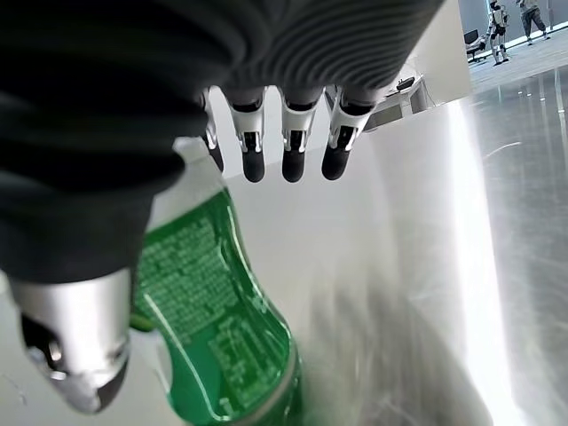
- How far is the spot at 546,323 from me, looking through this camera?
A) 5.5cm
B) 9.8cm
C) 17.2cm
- B
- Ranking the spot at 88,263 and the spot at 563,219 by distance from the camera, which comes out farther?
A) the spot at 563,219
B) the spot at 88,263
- A
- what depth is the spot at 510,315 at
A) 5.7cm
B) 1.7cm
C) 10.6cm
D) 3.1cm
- C
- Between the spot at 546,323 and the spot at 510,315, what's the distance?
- 1.0cm
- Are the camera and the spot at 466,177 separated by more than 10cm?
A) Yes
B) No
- A
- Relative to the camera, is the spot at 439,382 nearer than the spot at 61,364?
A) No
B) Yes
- A
